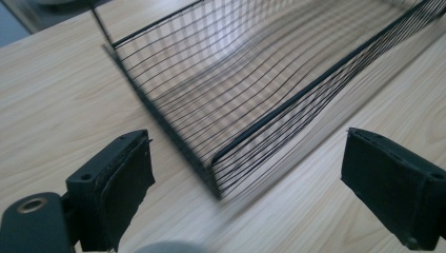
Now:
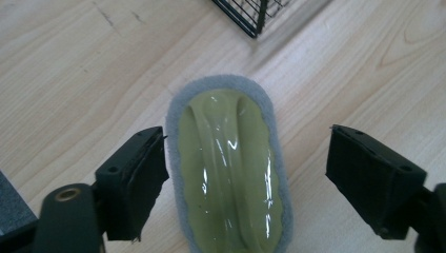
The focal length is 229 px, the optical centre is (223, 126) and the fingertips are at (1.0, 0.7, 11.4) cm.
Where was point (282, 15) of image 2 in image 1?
[248, 176]
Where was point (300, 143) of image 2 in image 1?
out of view
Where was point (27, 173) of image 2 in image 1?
out of view
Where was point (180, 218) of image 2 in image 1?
out of view
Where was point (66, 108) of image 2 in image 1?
out of view
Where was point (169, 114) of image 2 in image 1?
out of view
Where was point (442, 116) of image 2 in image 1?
out of view
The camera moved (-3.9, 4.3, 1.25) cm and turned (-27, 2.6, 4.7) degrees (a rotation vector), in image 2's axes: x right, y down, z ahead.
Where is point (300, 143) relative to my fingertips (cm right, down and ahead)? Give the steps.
Match in image 1: out of view, so can't triangulate
Depth ~ 17.7 cm
Right of the camera = (x - centre x) * depth / focal length = (300 - 223) * 17.7 / 229 = 6.0 cm
Down from the camera = (y - centre y) * depth / focal length = (143 - 126) * 17.7 / 229 = 1.3 cm
From the fingertips = (right, down, depth) - fingertips = (6.0, 1.3, 17.7) - (1.0, 0.7, 11.4) = (5.0, 0.6, 6.3) cm
Between the fingers? no
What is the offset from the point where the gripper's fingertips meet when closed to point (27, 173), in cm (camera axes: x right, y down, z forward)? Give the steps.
Match in image 1: out of view, so can't triangulate
Depth ~ 18.5 cm
Right of the camera ~ -16.0 cm
Down from the camera ~ 3.8 cm
From the fingertips = (right, down, depth) - fingertips = (-16.0, 3.8, 18.5) - (1.0, 0.7, 11.4) = (-17.0, 3.1, 7.1) cm
Between the fingers? no
